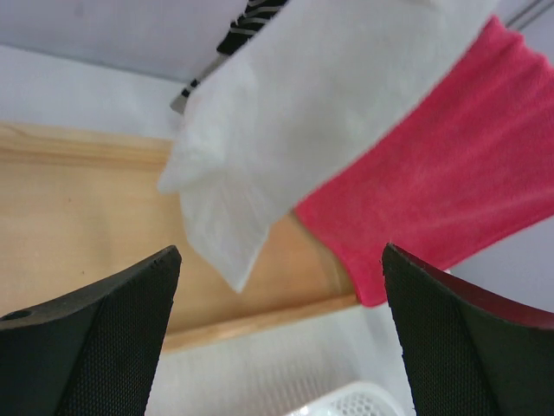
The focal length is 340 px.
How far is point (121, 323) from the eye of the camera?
97 millimetres

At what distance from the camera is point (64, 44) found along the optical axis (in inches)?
17.16

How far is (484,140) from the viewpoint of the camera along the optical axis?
318mm

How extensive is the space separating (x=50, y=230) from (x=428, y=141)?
39.4 cm

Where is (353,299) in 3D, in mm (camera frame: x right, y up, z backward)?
(97, -121, -458)

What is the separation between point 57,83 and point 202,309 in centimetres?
32.9

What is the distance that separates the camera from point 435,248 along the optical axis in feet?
1.30

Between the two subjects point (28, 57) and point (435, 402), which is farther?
point (28, 57)

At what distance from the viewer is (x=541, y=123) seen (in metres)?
0.29

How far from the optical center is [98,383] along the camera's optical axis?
0.09m

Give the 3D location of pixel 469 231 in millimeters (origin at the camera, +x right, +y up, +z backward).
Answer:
(204, -24, -366)

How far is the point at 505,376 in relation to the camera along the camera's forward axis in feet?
0.22

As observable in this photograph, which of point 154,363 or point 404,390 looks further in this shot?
point 404,390

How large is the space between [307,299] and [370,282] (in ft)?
0.30

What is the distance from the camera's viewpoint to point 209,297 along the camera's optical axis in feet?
1.31

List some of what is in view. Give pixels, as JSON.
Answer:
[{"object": "white sock", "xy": [294, 121]}]

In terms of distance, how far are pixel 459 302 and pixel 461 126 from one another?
11.24 inches

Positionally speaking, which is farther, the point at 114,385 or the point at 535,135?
the point at 535,135
